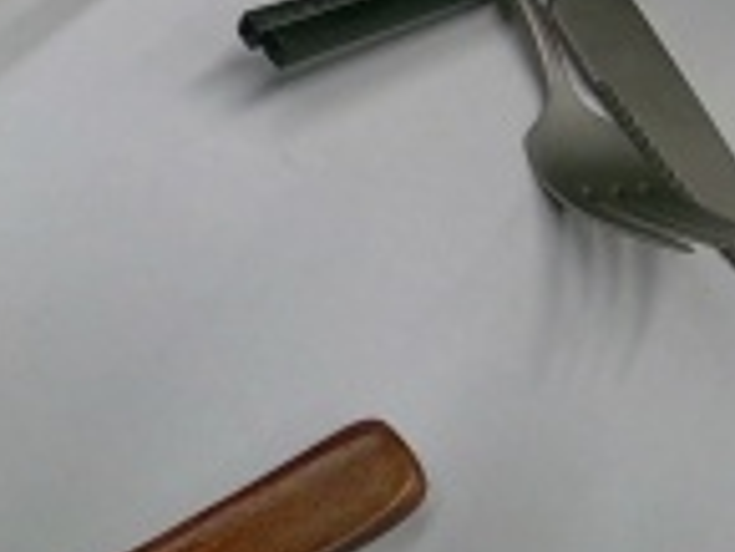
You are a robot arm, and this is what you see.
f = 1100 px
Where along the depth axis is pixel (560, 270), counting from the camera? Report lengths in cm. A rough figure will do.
21
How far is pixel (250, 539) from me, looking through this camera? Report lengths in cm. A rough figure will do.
16
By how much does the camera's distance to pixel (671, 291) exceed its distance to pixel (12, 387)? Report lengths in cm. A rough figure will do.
4
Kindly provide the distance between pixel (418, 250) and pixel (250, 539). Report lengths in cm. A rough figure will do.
7
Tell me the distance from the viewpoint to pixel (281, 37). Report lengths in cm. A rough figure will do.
21
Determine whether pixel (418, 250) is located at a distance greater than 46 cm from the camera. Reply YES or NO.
NO.
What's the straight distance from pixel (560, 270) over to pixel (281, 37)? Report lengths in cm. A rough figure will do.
7
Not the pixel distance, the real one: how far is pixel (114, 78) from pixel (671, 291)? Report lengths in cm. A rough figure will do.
11
